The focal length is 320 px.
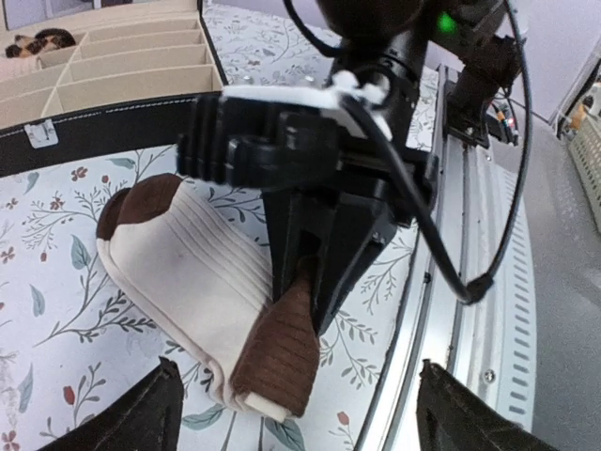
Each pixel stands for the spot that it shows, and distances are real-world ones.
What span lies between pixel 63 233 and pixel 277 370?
18.1cm

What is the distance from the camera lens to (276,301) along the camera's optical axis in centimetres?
16.8

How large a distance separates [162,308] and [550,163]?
1.842ft

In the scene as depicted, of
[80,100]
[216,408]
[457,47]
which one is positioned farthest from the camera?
[80,100]

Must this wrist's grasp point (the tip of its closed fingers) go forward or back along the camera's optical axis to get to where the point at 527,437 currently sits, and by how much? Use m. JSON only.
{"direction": "back", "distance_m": 0.047}

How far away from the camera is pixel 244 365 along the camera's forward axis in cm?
14.2

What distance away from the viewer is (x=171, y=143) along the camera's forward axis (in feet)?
0.88

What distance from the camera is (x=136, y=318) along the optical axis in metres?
0.17

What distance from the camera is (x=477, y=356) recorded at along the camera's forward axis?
18.7 cm

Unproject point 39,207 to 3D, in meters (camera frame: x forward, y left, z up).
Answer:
(0.200, 0.207, 0.011)

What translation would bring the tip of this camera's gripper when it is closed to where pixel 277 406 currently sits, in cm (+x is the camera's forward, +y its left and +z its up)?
(3.4, 0.9, -3.2)

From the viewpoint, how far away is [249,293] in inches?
7.60

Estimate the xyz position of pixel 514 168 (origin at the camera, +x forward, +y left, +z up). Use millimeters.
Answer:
(358, -289, 70)

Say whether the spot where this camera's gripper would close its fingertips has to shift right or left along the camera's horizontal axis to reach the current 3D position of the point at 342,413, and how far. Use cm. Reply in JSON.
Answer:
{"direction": "right", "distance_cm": 2.5}

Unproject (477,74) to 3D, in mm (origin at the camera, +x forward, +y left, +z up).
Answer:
(364, -249, 202)

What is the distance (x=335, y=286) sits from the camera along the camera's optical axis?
151 mm

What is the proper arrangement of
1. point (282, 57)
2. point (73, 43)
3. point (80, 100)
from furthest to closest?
1. point (282, 57)
2. point (73, 43)
3. point (80, 100)

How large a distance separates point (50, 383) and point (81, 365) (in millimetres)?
24

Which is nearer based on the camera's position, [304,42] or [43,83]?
[43,83]

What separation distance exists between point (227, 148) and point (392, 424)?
0.565 feet

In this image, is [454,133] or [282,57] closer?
[454,133]

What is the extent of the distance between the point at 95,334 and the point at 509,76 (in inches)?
19.66

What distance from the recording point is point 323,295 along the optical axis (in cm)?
15.4

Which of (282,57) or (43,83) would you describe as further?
(282,57)

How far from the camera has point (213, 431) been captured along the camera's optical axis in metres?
0.14

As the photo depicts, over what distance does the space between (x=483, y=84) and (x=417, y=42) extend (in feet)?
0.96

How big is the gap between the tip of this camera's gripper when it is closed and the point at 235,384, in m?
0.06
